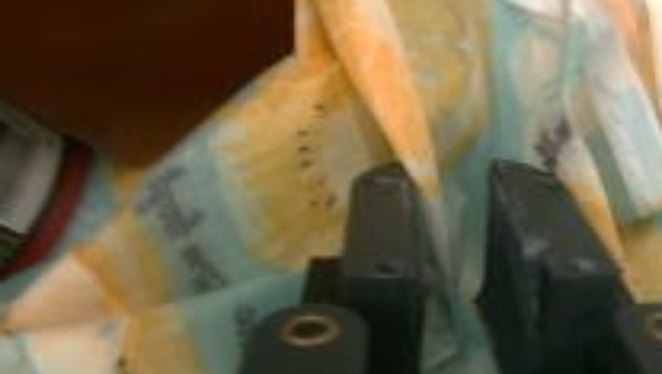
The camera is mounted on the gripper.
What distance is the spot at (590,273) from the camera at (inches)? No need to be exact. 3 in
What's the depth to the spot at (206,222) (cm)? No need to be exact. 10 cm
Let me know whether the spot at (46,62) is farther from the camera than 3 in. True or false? True
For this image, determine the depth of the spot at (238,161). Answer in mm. 100 mm
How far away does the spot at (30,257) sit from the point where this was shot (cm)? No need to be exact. 14 cm
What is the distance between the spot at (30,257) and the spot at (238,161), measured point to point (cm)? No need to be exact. 6 cm
